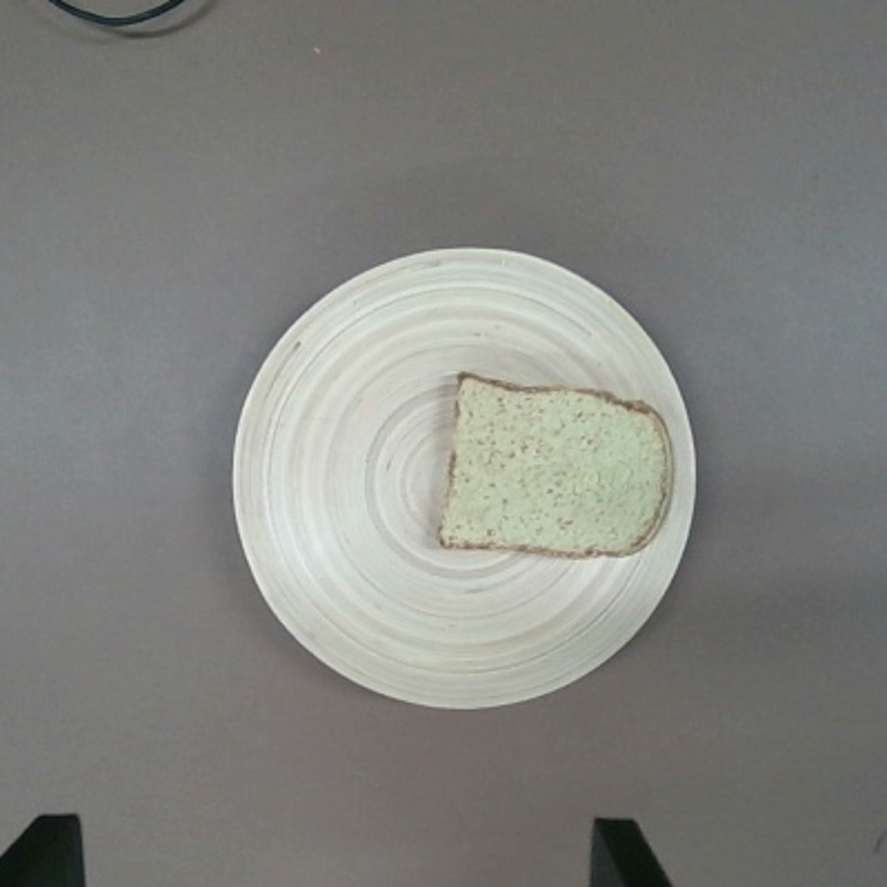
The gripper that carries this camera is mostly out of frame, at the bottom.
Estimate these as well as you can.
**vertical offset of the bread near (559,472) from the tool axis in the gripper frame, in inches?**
Up by 2.9 inches.

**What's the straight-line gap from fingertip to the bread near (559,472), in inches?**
Roughly 17.1 inches.

